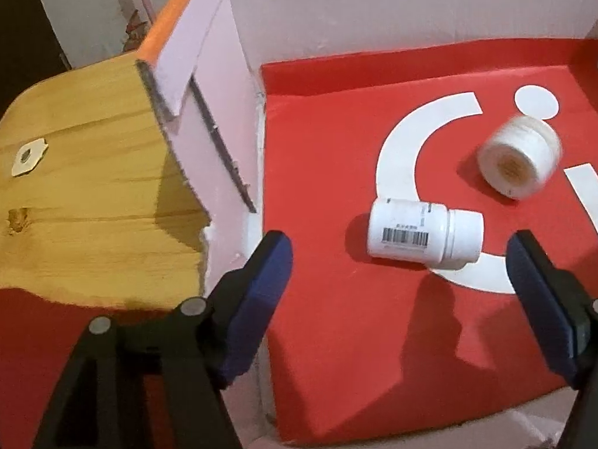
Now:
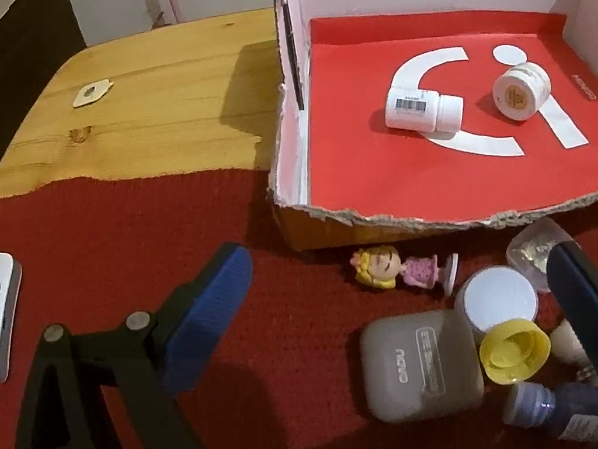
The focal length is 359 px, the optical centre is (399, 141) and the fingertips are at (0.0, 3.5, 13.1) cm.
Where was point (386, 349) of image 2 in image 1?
out of view
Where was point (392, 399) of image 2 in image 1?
out of view
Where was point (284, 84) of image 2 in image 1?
[211, 223]
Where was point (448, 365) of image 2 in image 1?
out of view
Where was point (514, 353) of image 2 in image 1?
out of view
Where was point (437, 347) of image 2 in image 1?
out of view
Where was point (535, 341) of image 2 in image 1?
out of view
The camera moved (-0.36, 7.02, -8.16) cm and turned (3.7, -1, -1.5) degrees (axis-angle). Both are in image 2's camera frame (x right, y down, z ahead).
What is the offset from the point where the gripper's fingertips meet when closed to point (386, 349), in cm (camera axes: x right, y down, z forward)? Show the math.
Same point in image 1: out of view, so can't triangulate
Estimated depth ≈ 12.8 cm
Right of the camera ≈ -0.5 cm
Down from the camera ≈ 8.4 cm
From the fingertips = (right, down, depth) − fingertips = (-0.5, 8.4, 12.8) − (0.0, 3.5, 13.1) = (-0.5, 4.9, -0.3) cm
Between the fingers? no
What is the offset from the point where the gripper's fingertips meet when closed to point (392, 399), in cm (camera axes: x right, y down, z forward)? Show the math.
Same point in image 1: out of view, so can't triangulate
Estimated depth ≈ 11.4 cm
Right of the camera ≈ -0.3 cm
Down from the camera ≈ 10.0 cm
From the fingertips = (right, down, depth) − fingertips = (-0.3, 10.0, 11.4) − (0.0, 3.5, 13.1) = (-0.3, 6.5, -1.7) cm
Between the fingers? no
